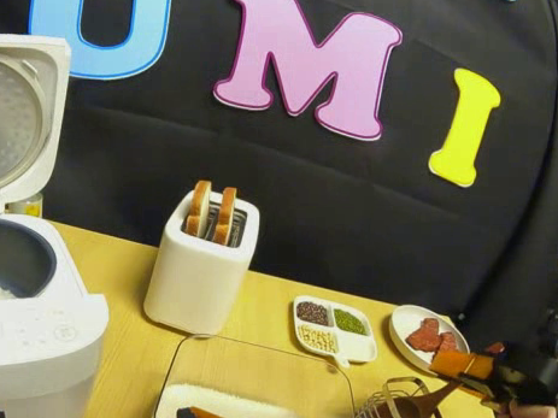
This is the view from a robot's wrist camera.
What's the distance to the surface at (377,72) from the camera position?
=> 73.3 cm
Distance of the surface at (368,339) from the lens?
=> 65.3 cm
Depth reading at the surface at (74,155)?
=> 68.1 cm
